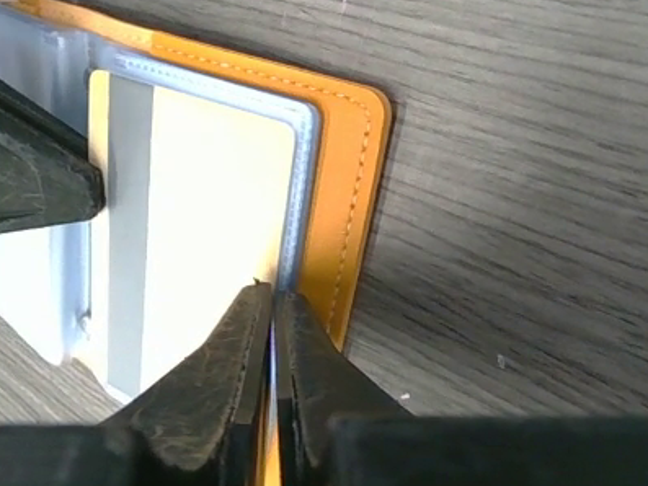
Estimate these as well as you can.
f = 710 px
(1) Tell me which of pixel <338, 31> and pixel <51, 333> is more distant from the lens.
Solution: pixel <51, 333>
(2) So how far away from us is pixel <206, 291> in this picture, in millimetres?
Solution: 158 mm
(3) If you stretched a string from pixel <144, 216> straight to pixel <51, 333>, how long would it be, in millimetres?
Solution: 48 mm
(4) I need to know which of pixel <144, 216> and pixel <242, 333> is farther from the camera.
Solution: pixel <144, 216>
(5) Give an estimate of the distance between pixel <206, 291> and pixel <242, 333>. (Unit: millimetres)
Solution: 46 mm
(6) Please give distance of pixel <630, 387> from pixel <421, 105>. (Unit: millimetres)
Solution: 59 mm
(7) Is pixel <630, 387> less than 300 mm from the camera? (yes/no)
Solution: yes
